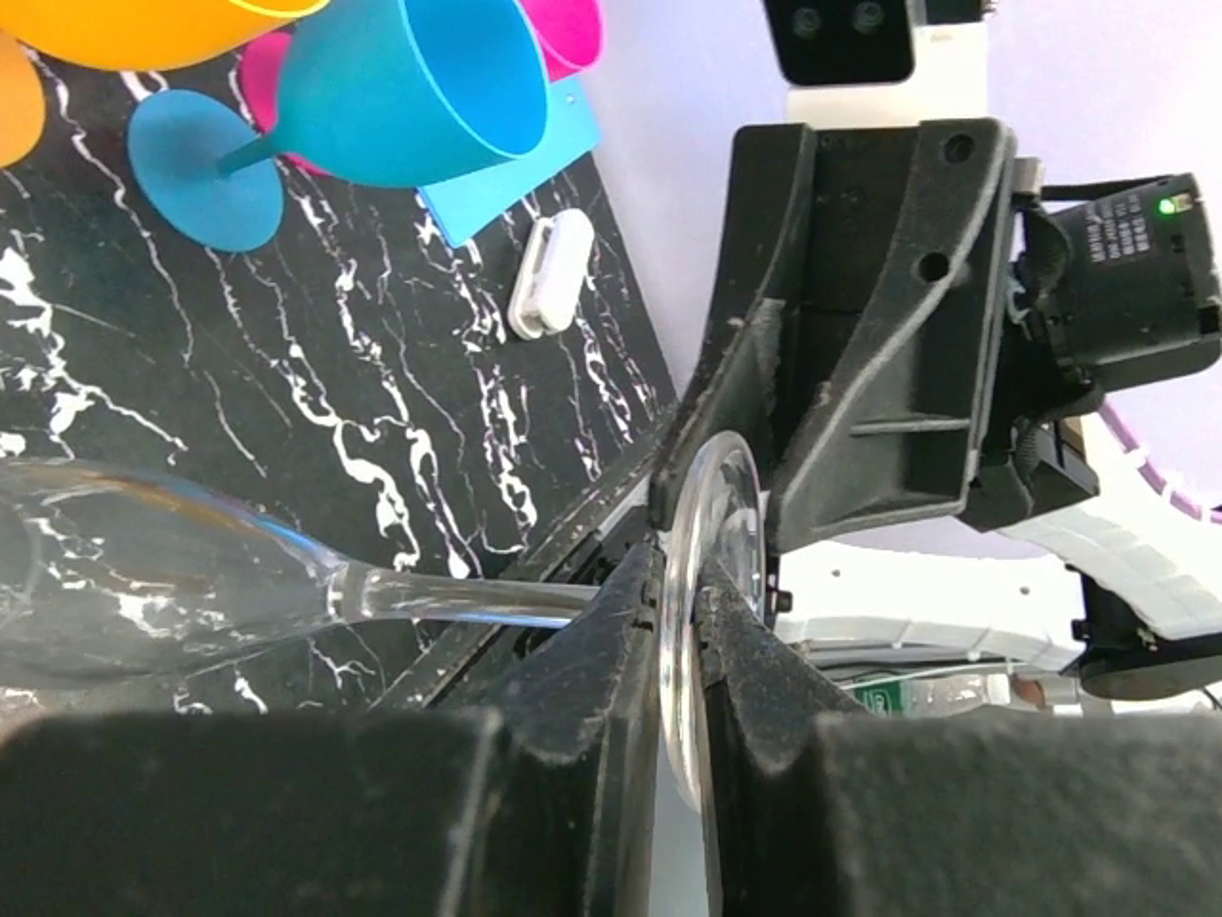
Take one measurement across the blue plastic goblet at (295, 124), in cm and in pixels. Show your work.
Actual size ~ 18.4 cm
Opposite edges: (139, 178), (536, 41)
Size in the image = sqrt((536 - 139)**2 + (178 - 41)**2) = 420 px
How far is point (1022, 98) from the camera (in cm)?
61.5
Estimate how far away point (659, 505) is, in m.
0.179
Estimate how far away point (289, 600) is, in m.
0.176
